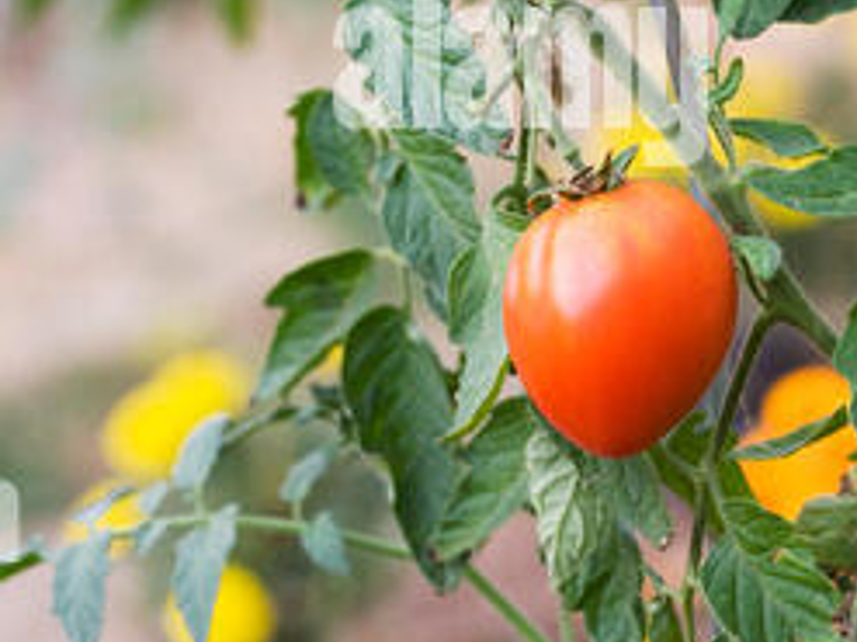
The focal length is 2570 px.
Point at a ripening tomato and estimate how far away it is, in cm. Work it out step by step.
Location: (619, 314)
Opposite edges: (591, 452), (650, 182)
Apparent size = √((650 − 591)² + (452 − 182)²) = 276 px
Actual size ≈ 7.3 cm
Distance from the camera = focal length × actual size / apparent size = 2570 × 7.3 / 276 = 68.0 cm
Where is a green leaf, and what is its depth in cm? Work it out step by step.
Location: (404, 425)
Opposite edges: (376, 310), (442, 581)
Apparent size = √((442 − 376)² + (581 − 310)²) = 279 px
Actual size ≈ 8.5 cm
Distance from the camera = focal length × actual size / apparent size = 2570 × 8.5 / 279 = 78.3 cm
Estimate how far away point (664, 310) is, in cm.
67.9
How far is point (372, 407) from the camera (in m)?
0.79
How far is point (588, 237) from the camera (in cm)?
68.0
